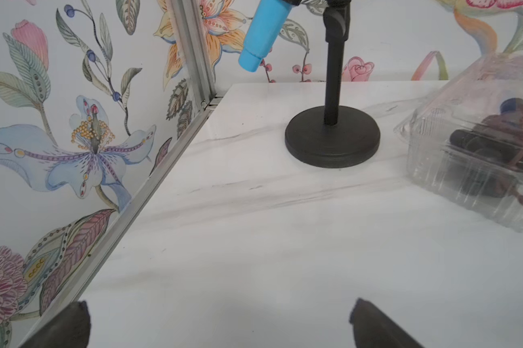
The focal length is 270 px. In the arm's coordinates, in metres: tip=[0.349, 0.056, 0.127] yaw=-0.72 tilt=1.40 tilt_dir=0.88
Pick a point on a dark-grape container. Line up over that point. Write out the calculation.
Dark-grape container: at (492, 146)
Where the gripper would land: below the picture
Offset right in the picture ≈ 0.206 m
Offset up in the picture ≈ 0.133 m
Picture right, in the arm's axes = (cos(yaw), sin(yaw)) = (cos(-0.72), sin(-0.72)) = (0.752, -0.659)
Picture up, in the arm's axes = (-sin(yaw), cos(yaw)) = (0.659, 0.752)
Move = offset right × picture right + offset up × picture up = 0.206 × (0.752, -0.659) + 0.133 × (0.659, 0.752) = (0.243, -0.036) m
New position = tip + move = (0.349, 0.056) + (0.243, -0.036) = (0.592, 0.020) m
Length of the move = √(0.243² + (-0.036)²) = 0.246 m
Lined up already (within 0.02 m)? 0.246 ≥ 0.02, so no
